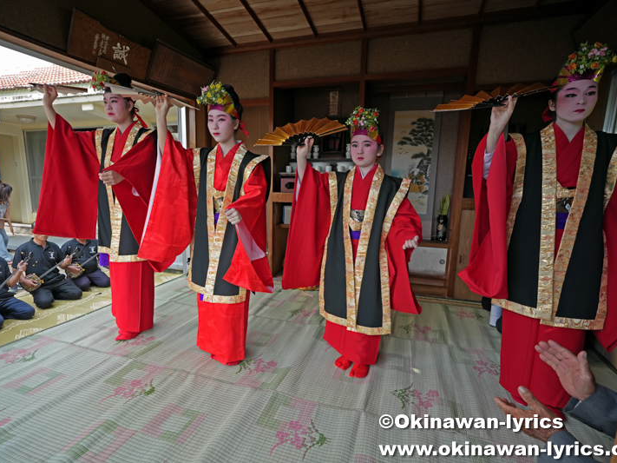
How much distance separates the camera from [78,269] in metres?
3.73

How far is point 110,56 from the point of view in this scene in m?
3.04

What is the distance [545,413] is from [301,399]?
126 centimetres

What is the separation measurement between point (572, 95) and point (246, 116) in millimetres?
3986

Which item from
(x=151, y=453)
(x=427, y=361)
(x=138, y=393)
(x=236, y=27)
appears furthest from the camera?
(x=236, y=27)

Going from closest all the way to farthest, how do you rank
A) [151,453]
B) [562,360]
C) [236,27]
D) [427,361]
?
1. [562,360]
2. [151,453]
3. [427,361]
4. [236,27]

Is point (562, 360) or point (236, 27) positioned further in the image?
point (236, 27)

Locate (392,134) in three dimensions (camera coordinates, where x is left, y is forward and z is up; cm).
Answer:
(-118, 432, 137)

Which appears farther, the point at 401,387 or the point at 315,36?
the point at 315,36

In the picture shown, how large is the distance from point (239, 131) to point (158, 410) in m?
3.82

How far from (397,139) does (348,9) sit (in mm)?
1680

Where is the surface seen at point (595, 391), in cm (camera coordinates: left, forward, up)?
(-102, 108, -57)

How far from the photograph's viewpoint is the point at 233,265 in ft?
6.89

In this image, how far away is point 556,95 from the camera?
166 cm

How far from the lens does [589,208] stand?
5.21 feet

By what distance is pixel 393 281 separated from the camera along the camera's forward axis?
2160 mm

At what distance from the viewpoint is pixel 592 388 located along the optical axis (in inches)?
42.6

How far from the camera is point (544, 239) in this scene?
5.46 feet

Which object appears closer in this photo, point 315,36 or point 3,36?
point 3,36

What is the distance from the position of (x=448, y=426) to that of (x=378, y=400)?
1.32 ft

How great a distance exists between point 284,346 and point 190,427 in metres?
1.00

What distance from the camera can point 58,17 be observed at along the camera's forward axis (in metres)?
2.58

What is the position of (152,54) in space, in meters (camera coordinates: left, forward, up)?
(1.76, 3.48, 1.99)
